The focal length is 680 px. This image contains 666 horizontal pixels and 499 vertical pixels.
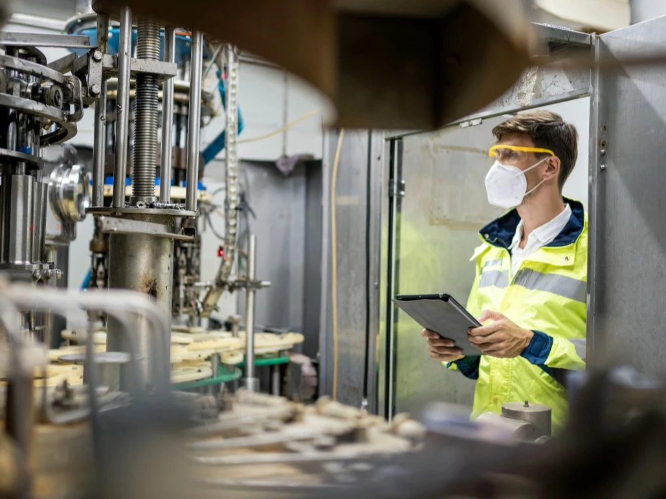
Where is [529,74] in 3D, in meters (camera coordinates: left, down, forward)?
(-0.59, -0.52, 2.02)

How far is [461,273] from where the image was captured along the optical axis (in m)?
2.96

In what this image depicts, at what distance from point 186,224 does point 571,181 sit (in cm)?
171

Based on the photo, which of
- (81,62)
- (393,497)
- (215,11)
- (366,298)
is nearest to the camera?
(393,497)

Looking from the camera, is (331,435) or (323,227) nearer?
(331,435)

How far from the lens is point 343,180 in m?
2.96

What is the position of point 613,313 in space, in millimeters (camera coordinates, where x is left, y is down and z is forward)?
(-759, 173, 1834)

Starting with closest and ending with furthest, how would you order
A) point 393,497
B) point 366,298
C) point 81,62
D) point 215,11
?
point 393,497 < point 215,11 < point 81,62 < point 366,298

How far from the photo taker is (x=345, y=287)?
2925 mm

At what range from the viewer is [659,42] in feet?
5.79

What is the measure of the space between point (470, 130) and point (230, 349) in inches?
54.9

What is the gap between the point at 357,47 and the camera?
0.80 meters

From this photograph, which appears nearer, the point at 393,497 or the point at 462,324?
the point at 393,497

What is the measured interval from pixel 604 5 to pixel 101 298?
197 cm

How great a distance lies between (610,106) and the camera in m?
1.85

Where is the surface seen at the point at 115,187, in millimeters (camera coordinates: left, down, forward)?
(491, -141, 1537)

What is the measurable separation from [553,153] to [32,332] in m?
1.63

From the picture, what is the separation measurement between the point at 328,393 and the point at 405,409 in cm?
46

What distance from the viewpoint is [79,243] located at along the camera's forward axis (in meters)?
4.04

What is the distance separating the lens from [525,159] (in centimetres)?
222

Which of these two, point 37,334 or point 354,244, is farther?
point 354,244

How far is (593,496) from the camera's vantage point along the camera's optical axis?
0.48 m

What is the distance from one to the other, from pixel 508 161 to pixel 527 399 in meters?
0.77
